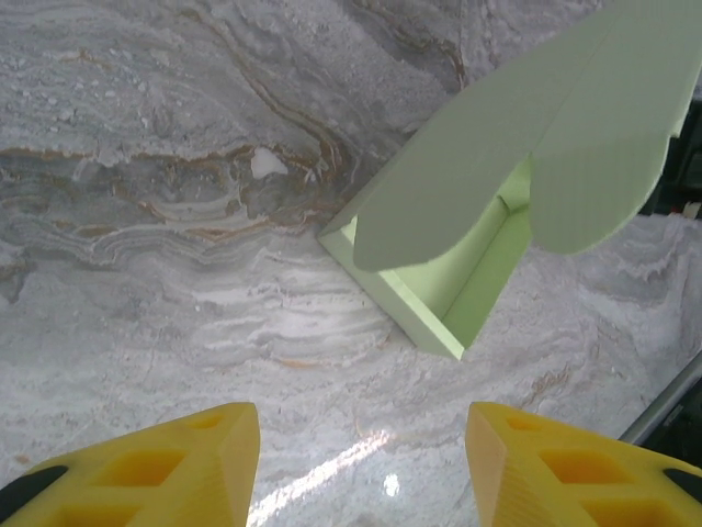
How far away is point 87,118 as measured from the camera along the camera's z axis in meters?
0.201

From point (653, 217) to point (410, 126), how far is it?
349 millimetres

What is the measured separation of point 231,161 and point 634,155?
18.8cm

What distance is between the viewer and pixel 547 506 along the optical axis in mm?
55

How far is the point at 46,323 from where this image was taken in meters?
0.179

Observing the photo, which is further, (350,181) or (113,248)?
(350,181)

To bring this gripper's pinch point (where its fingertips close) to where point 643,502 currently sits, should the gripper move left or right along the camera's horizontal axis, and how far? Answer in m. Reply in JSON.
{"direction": "right", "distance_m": 0.037}

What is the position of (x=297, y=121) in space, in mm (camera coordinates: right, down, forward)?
(-36, -87, 261)

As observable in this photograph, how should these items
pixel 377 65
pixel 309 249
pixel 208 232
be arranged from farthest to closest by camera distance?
pixel 377 65
pixel 309 249
pixel 208 232

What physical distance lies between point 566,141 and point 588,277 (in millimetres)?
301

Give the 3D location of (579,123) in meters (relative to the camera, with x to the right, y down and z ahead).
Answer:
(0.072, -0.046, 0.138)

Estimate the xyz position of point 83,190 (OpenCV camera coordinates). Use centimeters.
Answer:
(-12.5, -3.4, 19.5)

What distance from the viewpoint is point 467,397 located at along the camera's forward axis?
0.962 ft

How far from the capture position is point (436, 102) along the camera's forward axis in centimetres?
32.8

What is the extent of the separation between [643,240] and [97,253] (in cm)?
50.7

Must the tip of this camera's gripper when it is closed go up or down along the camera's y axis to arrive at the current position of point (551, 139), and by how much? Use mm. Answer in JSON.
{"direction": "up", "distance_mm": 76}

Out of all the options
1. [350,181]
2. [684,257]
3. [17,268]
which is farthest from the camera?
[684,257]

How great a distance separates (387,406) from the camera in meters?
0.259

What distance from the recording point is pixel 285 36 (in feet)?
0.876

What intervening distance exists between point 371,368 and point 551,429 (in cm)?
18.8

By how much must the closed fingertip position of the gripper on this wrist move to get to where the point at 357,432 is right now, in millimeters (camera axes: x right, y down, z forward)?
(-1, 61, 153)

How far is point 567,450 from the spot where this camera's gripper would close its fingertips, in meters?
0.041

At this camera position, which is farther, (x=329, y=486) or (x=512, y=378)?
(x=512, y=378)

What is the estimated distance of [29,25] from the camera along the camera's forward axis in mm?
195

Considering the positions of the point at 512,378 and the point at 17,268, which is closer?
the point at 17,268

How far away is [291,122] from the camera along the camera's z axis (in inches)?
10.19

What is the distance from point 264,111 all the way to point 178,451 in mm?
218
